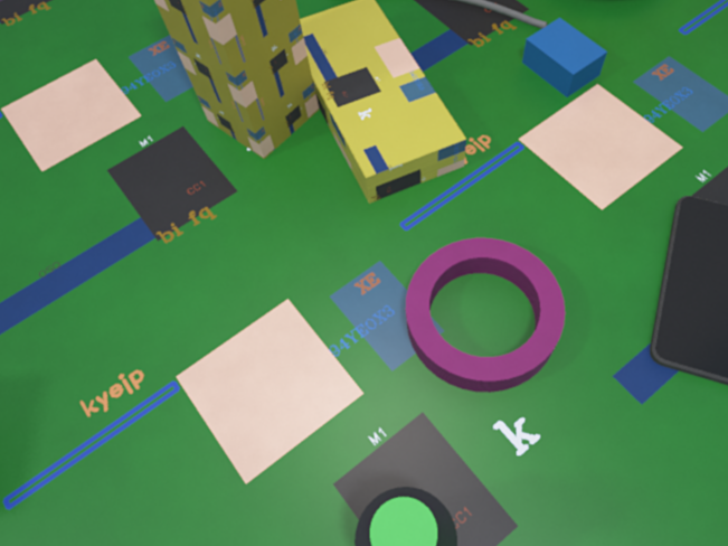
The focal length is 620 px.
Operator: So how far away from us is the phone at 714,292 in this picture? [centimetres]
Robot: 43.0 cm
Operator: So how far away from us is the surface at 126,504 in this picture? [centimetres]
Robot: 40.6 cm
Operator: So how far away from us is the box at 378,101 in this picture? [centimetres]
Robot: 50.7 cm
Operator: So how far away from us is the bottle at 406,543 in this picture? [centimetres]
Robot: 27.2 cm
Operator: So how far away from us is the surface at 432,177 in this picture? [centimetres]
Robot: 50.6 cm
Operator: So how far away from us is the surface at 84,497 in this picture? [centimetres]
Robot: 41.1 cm
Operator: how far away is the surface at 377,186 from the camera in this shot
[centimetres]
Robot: 48.6 cm
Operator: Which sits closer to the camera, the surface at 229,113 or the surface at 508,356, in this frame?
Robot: the surface at 508,356
